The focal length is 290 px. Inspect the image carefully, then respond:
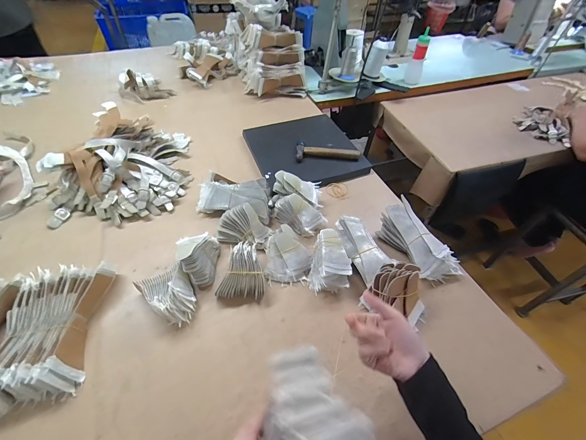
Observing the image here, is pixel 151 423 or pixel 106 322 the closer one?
pixel 151 423

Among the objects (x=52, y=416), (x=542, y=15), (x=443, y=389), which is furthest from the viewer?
(x=542, y=15)

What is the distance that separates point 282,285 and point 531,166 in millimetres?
1001

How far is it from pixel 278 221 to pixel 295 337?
282mm

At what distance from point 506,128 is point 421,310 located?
3.230ft

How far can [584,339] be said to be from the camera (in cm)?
124.5

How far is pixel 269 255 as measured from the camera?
60.9 centimetres

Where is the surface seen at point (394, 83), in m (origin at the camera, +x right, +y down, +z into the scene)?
(0.428, -0.576, 1.207)

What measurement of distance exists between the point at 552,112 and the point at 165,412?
61.02 inches

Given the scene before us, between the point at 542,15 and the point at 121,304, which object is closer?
the point at 121,304

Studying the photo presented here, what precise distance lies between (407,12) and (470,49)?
0.677m

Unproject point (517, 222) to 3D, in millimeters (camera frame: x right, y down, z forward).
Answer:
(996, 10, 1268)

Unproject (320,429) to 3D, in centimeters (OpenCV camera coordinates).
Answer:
(2.6, 20.0, 27.4)

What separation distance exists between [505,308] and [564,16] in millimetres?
1446

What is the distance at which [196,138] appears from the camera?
3.021 ft

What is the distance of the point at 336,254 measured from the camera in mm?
564

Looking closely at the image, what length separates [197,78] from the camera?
3.555 feet

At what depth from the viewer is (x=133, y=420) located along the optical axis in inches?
16.96

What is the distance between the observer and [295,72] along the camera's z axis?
1062 millimetres

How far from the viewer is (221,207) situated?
27.04 inches

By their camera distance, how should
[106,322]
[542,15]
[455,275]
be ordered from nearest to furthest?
[106,322], [455,275], [542,15]

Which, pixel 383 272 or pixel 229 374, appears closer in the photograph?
pixel 229 374

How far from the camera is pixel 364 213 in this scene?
2.510 ft
